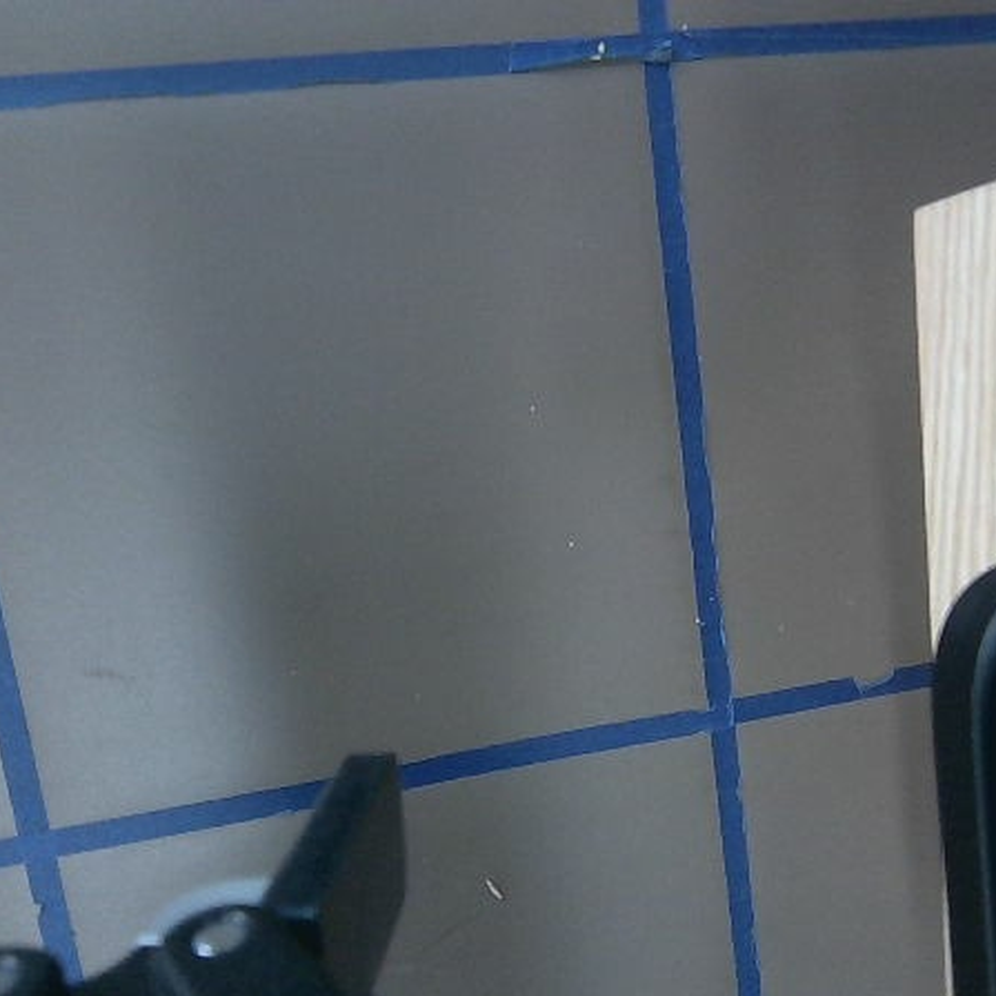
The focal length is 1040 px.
In the end effector's frame, what displacement reaches the long black metal bar handle near column 979, row 759 in cm? Format: JSON Positive means right and up and forward.
Answer:
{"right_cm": 3.6, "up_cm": 1.1, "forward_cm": -1.5}
